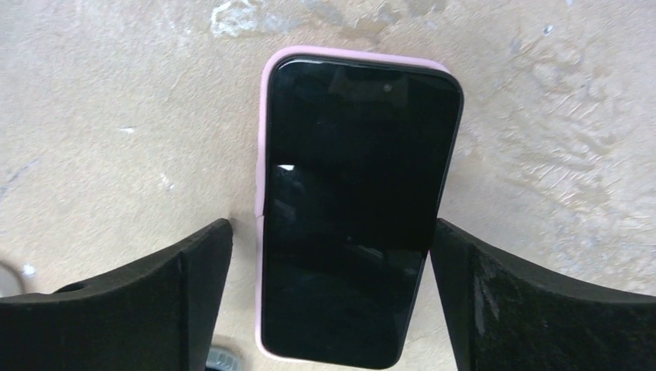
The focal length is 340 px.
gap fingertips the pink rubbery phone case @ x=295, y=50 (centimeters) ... 7
